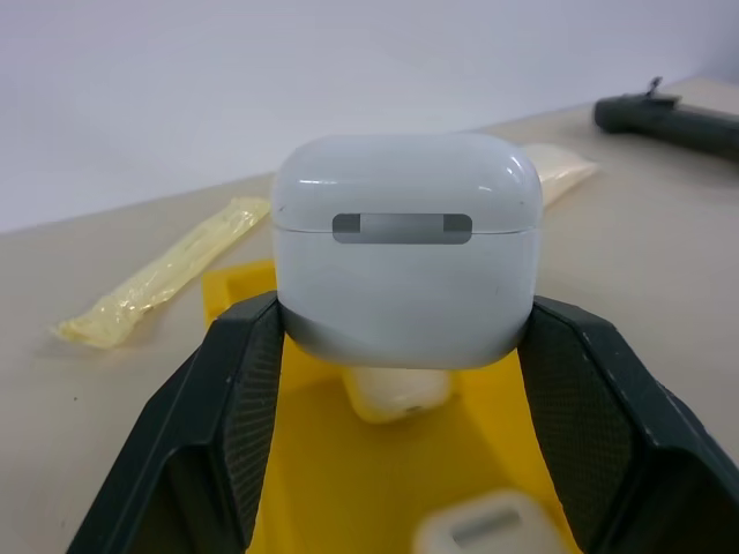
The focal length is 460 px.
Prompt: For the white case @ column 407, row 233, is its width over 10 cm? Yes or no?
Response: no

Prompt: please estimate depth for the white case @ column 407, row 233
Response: Depth: 3.3 in.

